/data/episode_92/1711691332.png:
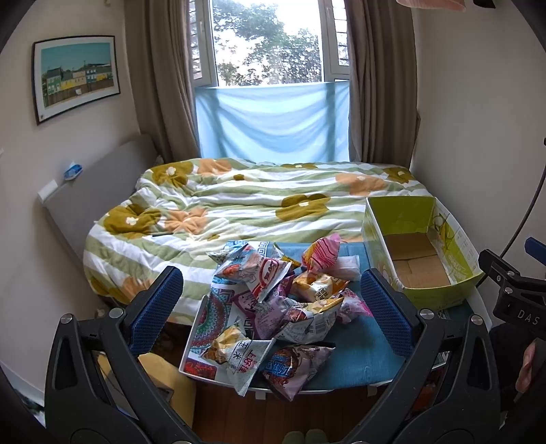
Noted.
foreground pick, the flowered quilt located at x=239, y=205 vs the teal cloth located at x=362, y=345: the teal cloth
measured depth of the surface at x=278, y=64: 141 cm
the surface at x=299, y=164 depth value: 159 cm
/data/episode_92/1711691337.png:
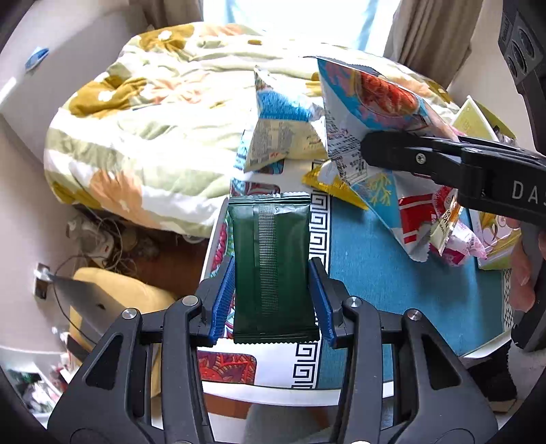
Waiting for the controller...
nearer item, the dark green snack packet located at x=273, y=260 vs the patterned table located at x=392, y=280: the dark green snack packet
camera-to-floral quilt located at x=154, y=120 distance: 59 cm
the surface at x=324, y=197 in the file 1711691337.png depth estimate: 27 cm
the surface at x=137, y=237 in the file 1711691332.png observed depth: 93 cm
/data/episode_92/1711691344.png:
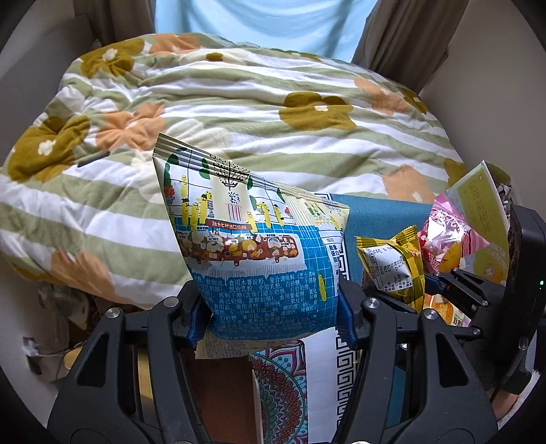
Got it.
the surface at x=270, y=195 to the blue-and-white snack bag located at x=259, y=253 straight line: 3 cm
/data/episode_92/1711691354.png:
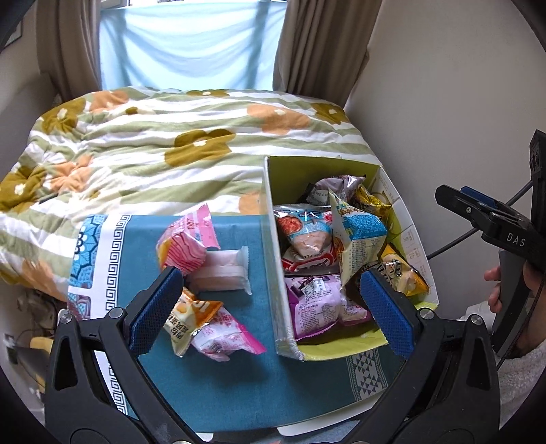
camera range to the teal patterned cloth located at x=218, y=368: 26 cm
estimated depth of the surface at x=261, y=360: 28 cm
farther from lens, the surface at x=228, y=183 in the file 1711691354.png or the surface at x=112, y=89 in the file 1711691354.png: the surface at x=112, y=89 in the file 1711691354.png
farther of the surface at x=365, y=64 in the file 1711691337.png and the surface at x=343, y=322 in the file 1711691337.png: the surface at x=365, y=64 in the file 1711691337.png
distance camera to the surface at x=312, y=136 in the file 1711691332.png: 169 cm
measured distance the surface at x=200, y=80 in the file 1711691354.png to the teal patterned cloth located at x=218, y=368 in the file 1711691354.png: 156 cm
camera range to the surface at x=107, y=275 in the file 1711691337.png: 52 cm
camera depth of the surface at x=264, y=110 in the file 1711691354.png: 96 cm
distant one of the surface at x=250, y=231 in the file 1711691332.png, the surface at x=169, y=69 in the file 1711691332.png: the surface at x=169, y=69 in the file 1711691332.png
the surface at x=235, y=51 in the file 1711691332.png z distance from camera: 136 cm
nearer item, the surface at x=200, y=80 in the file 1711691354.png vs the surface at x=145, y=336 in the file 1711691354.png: the surface at x=145, y=336 in the file 1711691354.png
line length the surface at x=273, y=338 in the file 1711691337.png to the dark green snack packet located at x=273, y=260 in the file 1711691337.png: 5 cm
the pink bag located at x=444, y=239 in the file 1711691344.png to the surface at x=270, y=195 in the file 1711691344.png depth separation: 11 cm
